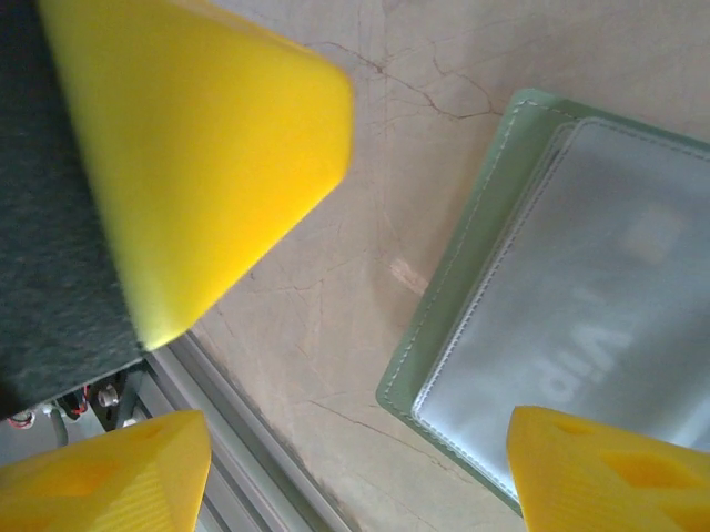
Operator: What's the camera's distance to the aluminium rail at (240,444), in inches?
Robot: Around 8.3 in.
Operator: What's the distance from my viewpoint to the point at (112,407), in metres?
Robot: Maybe 0.277 m.
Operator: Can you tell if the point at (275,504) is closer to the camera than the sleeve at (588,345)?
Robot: Nope.
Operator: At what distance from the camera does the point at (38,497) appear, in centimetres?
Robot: The depth is 6.1 cm.
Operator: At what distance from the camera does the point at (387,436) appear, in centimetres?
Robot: It's roughly 15.5 cm from the lens.
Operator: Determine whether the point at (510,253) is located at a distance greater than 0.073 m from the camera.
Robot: Yep.
